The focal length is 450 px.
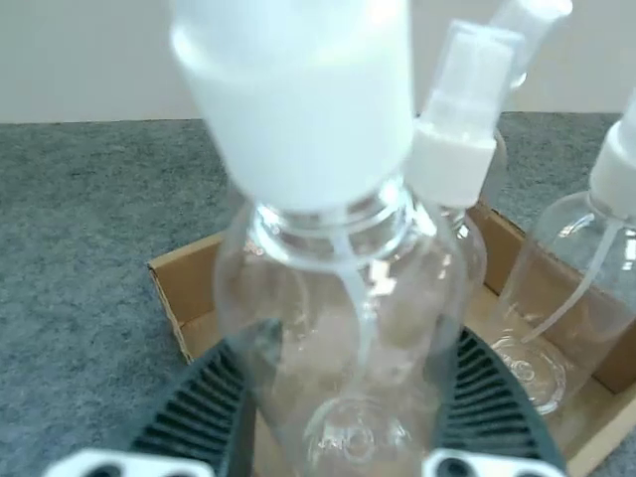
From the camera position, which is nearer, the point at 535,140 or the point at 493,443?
the point at 493,443

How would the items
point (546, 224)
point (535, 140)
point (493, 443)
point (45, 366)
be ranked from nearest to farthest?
point (493, 443) < point (546, 224) < point (45, 366) < point (535, 140)

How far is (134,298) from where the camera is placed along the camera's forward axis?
0.227 metres

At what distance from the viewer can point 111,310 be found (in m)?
0.222

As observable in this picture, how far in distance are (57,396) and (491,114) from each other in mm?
200

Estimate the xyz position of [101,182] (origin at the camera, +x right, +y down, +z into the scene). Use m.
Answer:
(-0.148, -0.037, 0.293)

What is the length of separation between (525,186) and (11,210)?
326 millimetres

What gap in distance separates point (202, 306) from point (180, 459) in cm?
14.0

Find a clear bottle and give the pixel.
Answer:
(349, 317)

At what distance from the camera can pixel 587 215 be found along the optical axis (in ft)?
0.434

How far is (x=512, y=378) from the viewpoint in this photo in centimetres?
9.5

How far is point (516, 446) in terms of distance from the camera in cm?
8.1

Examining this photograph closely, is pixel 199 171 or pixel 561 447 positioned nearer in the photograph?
pixel 561 447

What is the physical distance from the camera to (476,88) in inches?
4.19

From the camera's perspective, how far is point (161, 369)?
0.657ft

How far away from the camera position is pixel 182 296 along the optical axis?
0.202 meters

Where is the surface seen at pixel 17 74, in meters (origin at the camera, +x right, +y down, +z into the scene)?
(-0.221, -0.117, 0.317)

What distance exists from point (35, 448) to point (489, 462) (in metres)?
0.180
